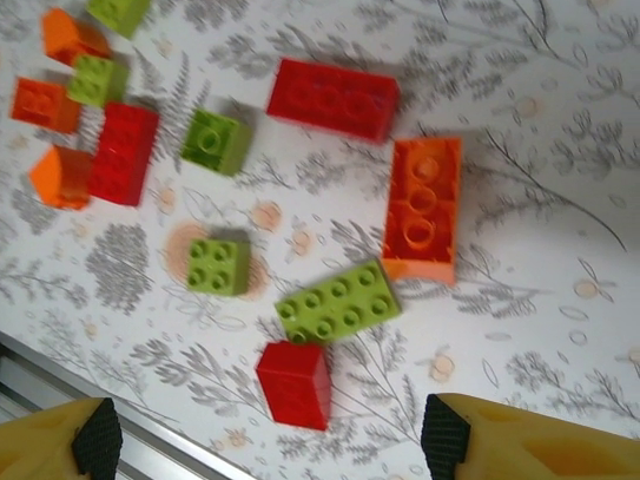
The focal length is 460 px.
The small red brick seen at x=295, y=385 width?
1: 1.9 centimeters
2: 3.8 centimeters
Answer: 2
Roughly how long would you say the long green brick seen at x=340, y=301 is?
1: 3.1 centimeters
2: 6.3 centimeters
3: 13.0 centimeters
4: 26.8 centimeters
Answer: 2
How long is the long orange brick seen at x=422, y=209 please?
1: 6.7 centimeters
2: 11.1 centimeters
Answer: 1
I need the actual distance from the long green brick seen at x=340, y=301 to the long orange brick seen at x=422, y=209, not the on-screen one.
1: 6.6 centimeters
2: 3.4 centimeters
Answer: 1
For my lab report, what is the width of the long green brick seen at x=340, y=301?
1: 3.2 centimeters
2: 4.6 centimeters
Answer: 1
